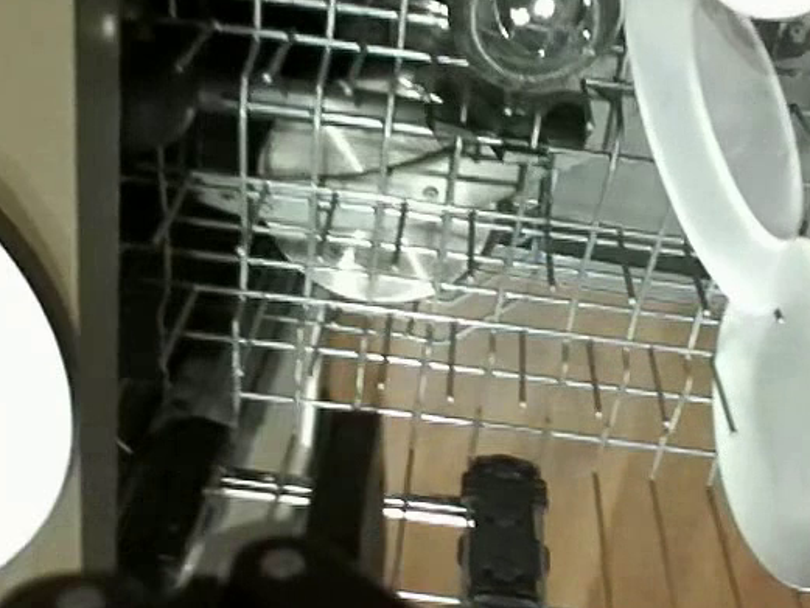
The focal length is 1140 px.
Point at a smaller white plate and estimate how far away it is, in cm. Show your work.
Location: (799, 353)
Edge pixels: (797, 240), (808, 589)
Span in the image = √((808 - 797)² + (589 - 240)²) = 349 px
Actual span ≈ 19.0 cm
Depth = focal length · actual span / span in the image = 1140 · 19.0 / 349 = 62.1 cm
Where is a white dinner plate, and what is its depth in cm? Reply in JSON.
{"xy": [703, 73], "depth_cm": 51.6}
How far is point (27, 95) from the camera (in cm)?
34.8
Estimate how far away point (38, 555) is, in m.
0.434
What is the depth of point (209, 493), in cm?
75.3
